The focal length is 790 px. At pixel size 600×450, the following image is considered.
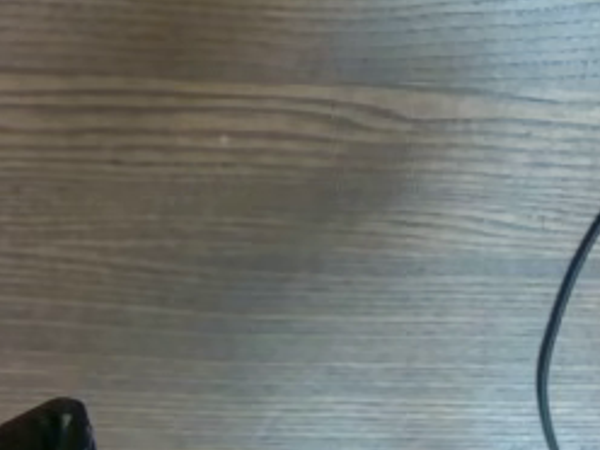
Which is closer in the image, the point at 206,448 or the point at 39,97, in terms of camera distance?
the point at 39,97

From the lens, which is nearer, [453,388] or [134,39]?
[134,39]

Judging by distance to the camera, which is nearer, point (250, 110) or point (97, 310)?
point (250, 110)

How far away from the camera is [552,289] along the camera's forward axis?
330mm

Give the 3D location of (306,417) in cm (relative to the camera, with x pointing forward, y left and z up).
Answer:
(36.1, -0.4, -8.4)

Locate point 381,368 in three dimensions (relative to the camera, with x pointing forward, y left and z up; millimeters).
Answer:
(350, -36, -63)

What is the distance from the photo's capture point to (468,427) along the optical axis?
1.160ft

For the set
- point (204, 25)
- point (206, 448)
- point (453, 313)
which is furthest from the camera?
point (206, 448)

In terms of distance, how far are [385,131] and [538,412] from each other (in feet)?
0.475

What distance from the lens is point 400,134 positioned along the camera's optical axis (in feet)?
1.050

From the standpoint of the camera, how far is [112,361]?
36.3cm

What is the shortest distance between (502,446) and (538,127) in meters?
0.147

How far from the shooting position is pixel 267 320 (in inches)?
13.78

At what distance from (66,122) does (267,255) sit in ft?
0.308

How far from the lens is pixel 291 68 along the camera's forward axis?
0.319 metres

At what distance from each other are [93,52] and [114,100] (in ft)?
0.066

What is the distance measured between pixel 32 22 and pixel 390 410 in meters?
0.215

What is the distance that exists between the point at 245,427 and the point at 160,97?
0.147 m

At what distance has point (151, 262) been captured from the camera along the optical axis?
1.144 ft

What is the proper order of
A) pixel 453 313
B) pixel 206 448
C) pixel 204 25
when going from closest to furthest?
1. pixel 204 25
2. pixel 453 313
3. pixel 206 448

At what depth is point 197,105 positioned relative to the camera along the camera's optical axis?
328 millimetres

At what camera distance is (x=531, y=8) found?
299 mm

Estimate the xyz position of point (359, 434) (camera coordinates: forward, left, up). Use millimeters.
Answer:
(360, -28, -93)
